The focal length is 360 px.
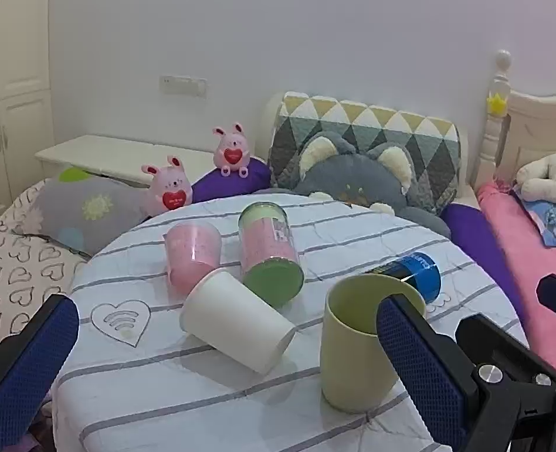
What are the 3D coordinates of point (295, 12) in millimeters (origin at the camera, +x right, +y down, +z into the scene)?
(91, -795, 1194)

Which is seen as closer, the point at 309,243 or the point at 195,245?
the point at 195,245

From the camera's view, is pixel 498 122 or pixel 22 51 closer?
pixel 498 122

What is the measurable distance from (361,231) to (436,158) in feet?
2.337

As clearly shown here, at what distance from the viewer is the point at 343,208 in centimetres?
62.9

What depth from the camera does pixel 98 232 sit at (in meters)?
1.085

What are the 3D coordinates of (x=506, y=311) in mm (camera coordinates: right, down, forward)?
(306, 118, 401)

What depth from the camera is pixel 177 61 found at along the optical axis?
142.3cm

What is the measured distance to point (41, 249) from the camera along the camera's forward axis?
1.077m

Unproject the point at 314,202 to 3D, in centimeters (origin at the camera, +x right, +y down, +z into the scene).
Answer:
(6.5, -4.1, 64.0)

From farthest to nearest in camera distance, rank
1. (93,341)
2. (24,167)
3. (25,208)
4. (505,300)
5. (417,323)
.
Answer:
(24,167)
(25,208)
(505,300)
(93,341)
(417,323)

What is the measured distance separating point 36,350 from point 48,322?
0.43 inches

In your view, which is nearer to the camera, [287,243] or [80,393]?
[80,393]

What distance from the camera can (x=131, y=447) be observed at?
221 mm

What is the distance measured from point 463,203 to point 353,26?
72.9 cm

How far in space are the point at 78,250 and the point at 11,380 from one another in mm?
1201

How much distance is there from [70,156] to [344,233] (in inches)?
54.91

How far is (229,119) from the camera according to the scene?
1481 millimetres

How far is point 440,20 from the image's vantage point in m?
1.046

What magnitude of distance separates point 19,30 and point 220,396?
2.044 m

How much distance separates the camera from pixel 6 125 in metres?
1.469

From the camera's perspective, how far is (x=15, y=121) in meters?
1.521

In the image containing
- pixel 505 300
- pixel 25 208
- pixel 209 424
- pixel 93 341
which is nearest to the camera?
pixel 209 424
